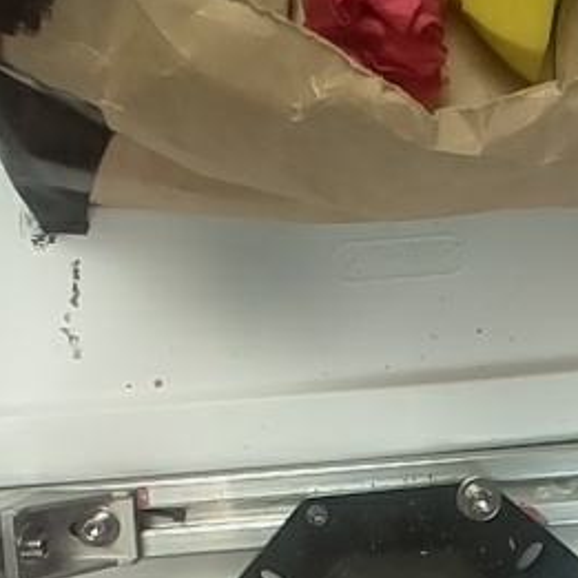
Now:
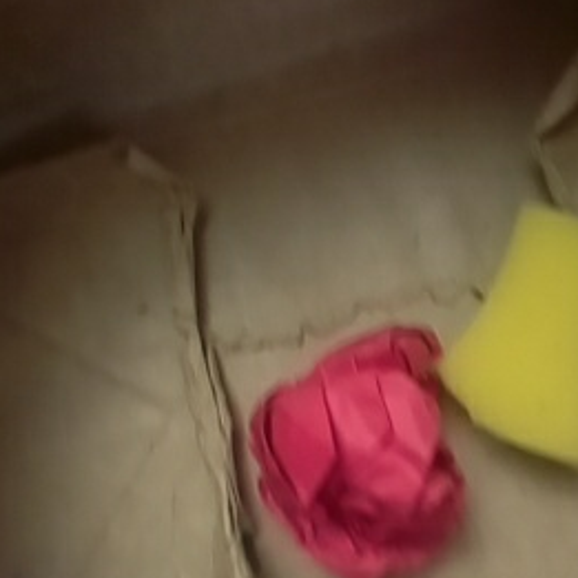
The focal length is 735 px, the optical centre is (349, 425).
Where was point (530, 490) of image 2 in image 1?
[493, 90]
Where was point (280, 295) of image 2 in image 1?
out of view
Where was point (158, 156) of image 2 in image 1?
out of view
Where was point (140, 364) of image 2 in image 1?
out of view
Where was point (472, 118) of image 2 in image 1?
out of view
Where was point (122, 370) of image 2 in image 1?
out of view
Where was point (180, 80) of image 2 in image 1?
out of view
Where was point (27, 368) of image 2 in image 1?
out of view
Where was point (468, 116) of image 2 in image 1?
out of view
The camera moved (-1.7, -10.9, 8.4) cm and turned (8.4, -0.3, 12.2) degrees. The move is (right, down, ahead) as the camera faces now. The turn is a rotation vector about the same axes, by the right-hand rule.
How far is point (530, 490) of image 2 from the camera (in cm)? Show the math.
Same point in image 1: (493, 90)
Lens distortion: too large to triangulate
Estimated depth ≈ 19.6 cm
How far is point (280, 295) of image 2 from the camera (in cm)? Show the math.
Same point in image 1: out of view, so can't triangulate
Estimated depth ≈ 20.1 cm
